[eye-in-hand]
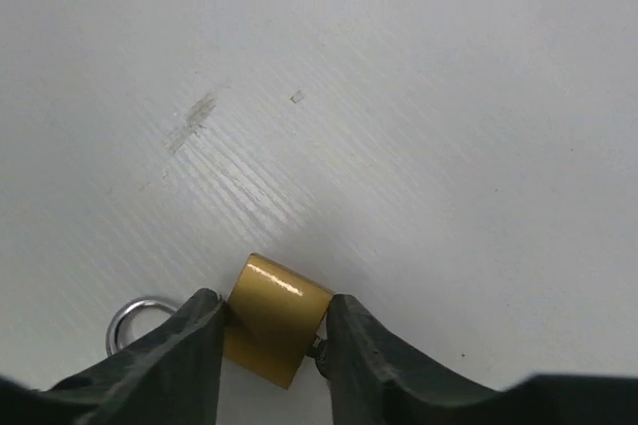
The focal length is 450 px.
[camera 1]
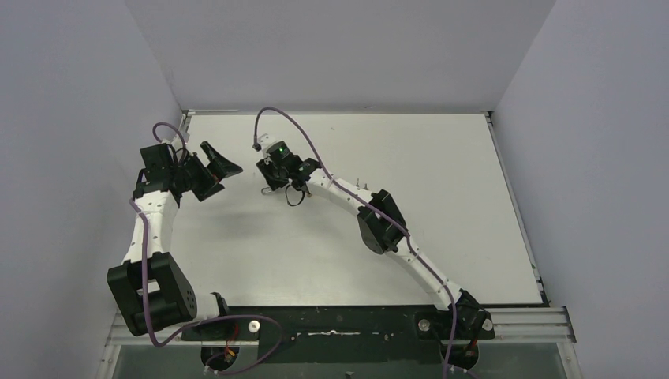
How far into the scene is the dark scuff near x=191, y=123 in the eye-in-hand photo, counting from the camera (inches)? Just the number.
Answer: 6
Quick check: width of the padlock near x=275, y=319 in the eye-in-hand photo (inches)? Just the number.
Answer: 1
